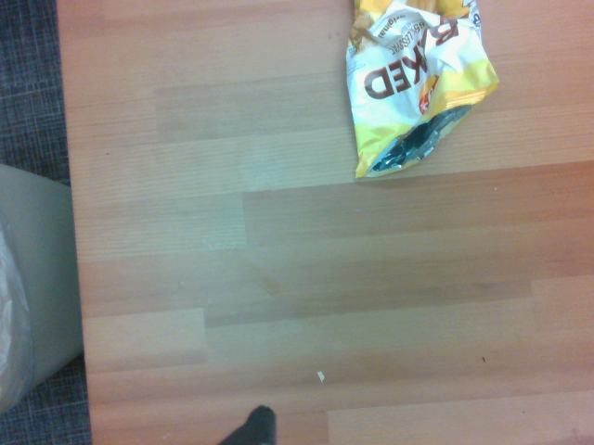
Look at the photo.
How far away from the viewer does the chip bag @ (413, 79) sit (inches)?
~16 inches.
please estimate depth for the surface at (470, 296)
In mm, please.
~424 millimeters.
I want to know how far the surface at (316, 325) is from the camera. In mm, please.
~425 millimeters.
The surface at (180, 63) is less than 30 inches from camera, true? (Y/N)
Y.
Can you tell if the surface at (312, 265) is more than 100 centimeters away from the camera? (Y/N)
N.
